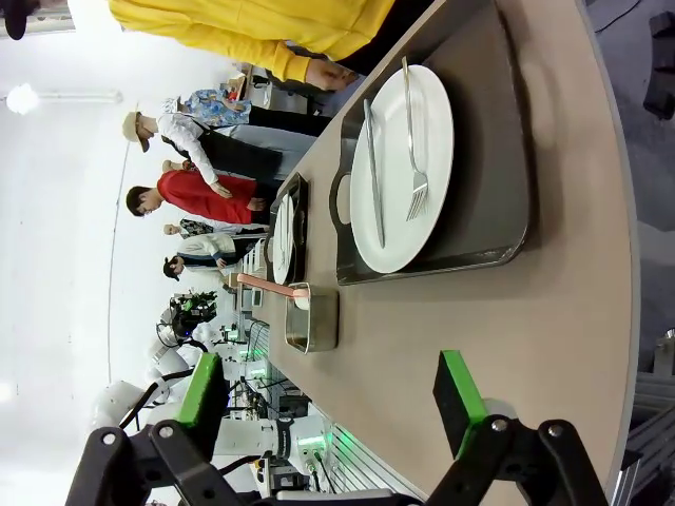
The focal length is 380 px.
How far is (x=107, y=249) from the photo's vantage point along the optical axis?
443.9 centimetres

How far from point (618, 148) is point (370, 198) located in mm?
367

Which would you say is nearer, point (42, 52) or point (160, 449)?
point (160, 449)

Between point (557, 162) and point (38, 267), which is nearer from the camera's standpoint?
point (557, 162)

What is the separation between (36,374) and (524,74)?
18.207 feet

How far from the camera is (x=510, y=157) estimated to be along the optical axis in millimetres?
296

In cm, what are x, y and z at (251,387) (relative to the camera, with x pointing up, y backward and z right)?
(-78.6, -221.7, -54.3)

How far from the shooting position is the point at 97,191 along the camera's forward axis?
447.4 centimetres

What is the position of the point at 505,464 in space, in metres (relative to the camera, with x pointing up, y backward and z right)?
(-0.055, -0.085, 0.044)

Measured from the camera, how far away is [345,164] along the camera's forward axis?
645 mm

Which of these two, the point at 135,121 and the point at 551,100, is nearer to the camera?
the point at 551,100

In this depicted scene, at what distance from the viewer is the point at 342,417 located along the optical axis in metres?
0.611

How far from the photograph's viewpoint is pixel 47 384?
3.699m

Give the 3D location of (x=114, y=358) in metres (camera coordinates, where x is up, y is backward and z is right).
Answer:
(-1.295, -4.261, -2.943)

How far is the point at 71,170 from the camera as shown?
4304 mm

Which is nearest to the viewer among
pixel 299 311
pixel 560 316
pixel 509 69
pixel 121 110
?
pixel 560 316

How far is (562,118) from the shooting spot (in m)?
0.242

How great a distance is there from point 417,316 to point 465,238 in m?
0.118

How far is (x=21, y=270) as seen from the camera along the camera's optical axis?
379.8cm

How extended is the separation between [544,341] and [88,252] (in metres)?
5.359

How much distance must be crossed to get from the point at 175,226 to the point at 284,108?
2.202 meters

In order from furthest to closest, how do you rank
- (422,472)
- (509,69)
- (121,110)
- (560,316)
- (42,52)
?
(121,110), (42,52), (422,472), (509,69), (560,316)

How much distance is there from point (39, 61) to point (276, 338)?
17.572 ft
